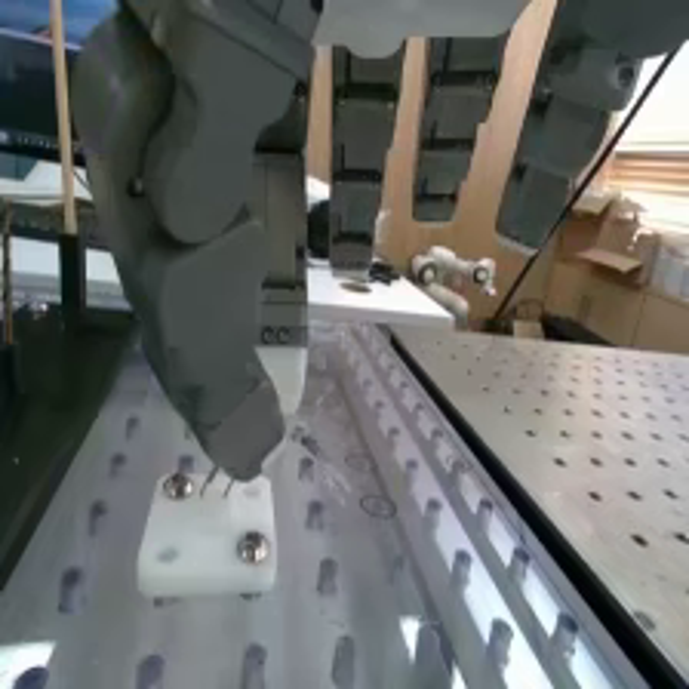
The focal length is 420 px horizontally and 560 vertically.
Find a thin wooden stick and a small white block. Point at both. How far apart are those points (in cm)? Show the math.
Thin wooden stick: at (66, 164), depth ≈ 22.9 cm
Small white block: at (189, 545), depth ≈ 12.6 cm
Gap in the image plane ≈ 16.1 cm
Depth gap = 22.9 - 12.6 = 10.3 cm
Straight-line distance = sqrt(gap in the image plane^2 + depth gap^2) = sqrt(16.1^2 + 10.3^2) = 19.1 cm
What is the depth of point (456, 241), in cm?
287.1
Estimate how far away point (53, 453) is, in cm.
15.1
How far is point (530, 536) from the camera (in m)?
0.168
